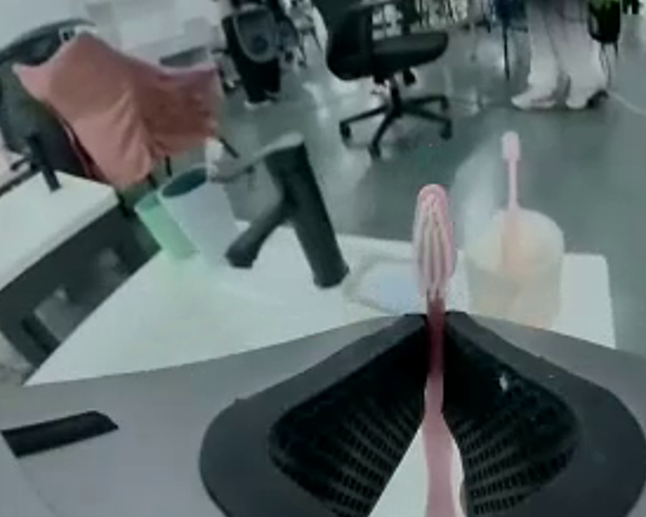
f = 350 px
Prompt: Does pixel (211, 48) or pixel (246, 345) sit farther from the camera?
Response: pixel (211, 48)

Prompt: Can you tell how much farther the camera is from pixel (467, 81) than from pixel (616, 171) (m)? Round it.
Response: ~1.1 m

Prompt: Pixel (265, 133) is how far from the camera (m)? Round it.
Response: ~2.3 m

